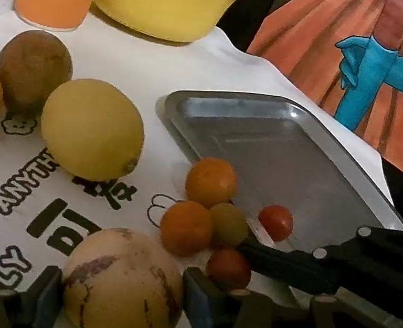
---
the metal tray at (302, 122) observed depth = 17.0 inches.
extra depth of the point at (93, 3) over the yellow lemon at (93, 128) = 10.7 inches.
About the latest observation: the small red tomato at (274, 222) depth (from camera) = 10.1 inches.
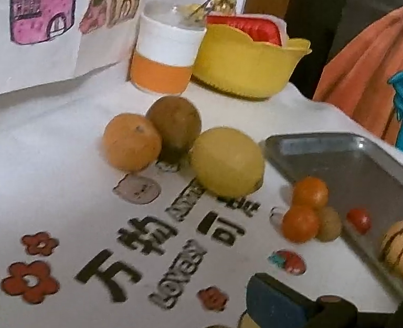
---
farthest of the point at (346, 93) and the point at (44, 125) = The point at (346, 93).
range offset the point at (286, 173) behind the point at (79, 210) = 5.3 inches.
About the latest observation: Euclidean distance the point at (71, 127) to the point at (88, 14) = 4.4 inches.
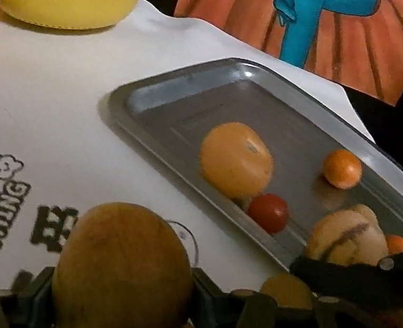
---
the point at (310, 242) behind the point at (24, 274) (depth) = 2.2 inches.
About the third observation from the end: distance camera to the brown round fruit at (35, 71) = 8.3 inches.
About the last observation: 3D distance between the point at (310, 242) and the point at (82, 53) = 10.7 inches.
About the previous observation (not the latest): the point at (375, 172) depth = 18.4 inches.
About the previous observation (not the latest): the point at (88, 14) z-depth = 13.5 inches.
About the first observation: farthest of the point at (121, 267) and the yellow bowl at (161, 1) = The yellow bowl at (161, 1).
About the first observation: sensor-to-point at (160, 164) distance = 10.7 inches.
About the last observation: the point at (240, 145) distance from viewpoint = 9.3 inches.
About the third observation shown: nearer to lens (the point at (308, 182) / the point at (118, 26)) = The point at (308, 182).
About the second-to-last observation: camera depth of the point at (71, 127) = 13.6 inches.
